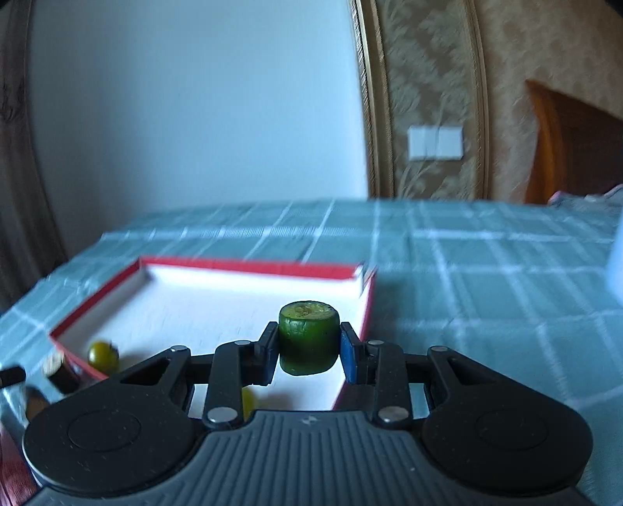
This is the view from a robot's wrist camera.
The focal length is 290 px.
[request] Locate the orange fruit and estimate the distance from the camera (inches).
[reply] I don't see any orange fruit in this image.
